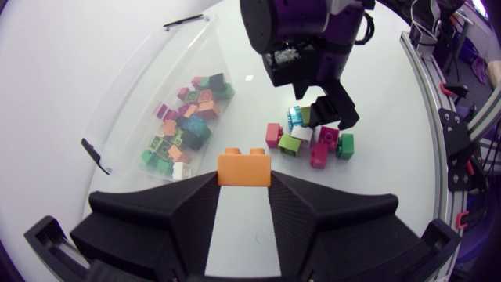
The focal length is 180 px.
* **width of the orange brick located at (244, 169):** 0.017 metres.
